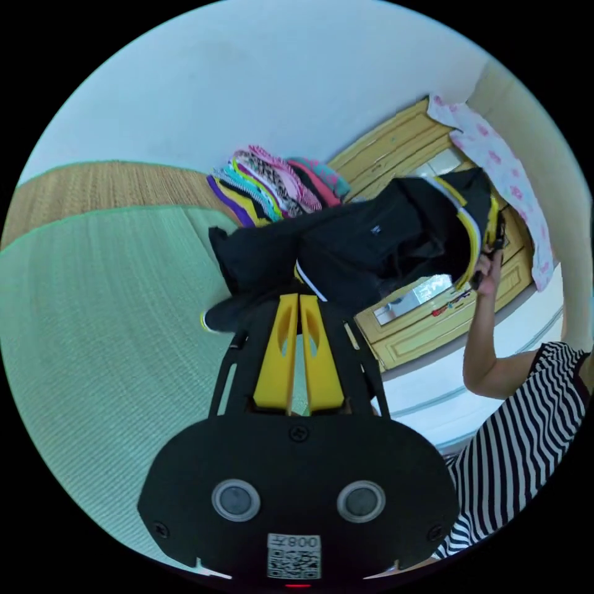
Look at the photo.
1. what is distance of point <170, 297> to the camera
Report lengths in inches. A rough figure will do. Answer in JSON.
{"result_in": 12}
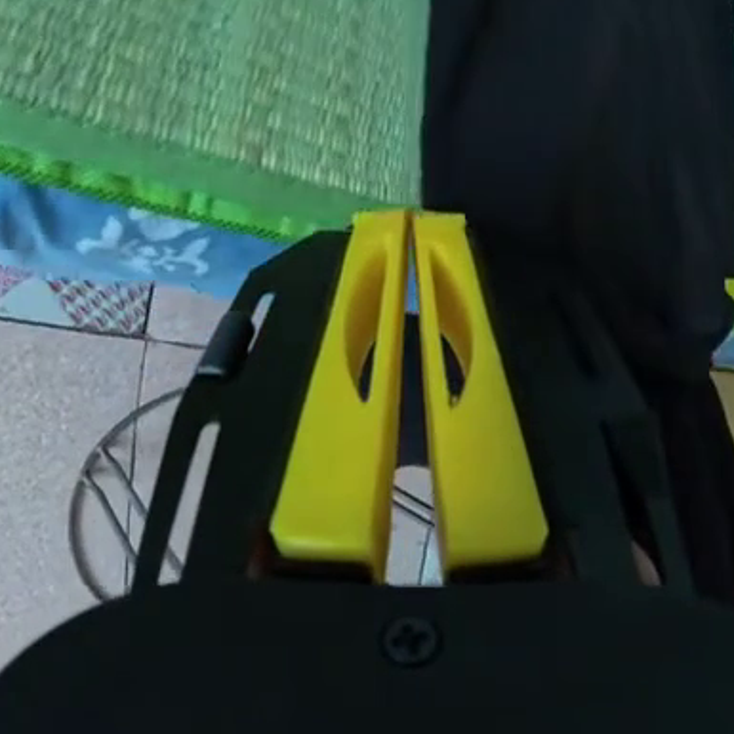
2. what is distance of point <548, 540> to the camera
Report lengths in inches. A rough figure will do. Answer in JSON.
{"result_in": 3}
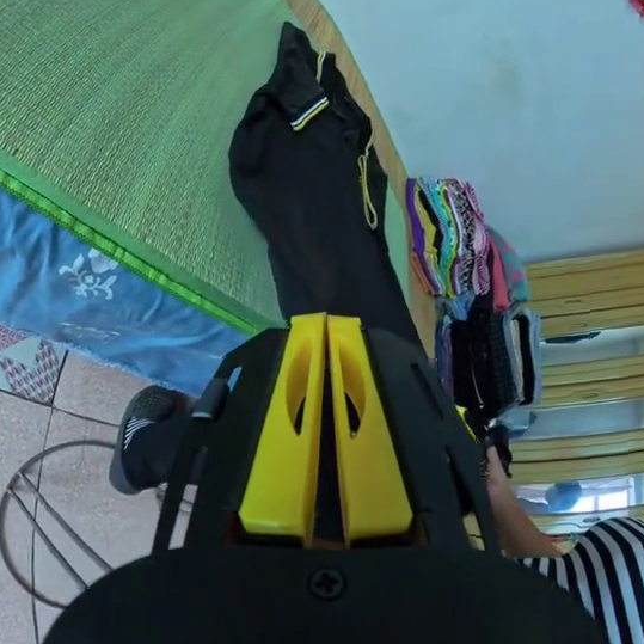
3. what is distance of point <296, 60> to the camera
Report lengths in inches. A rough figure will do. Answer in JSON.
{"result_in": 21}
